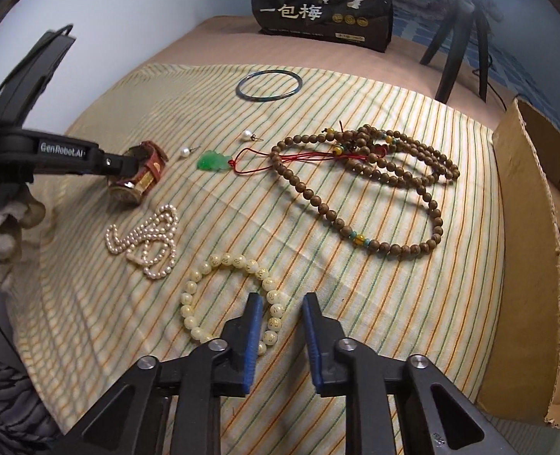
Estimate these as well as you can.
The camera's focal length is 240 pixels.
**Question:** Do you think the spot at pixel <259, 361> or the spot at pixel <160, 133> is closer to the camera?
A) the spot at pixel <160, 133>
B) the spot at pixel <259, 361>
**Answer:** B

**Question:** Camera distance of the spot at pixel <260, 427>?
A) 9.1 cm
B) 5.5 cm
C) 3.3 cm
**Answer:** A

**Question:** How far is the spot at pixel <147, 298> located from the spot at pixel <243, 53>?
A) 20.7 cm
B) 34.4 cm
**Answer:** B

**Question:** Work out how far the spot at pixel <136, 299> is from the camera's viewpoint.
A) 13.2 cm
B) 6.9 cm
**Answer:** A

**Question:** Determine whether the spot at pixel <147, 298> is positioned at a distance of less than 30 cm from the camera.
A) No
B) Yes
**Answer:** B

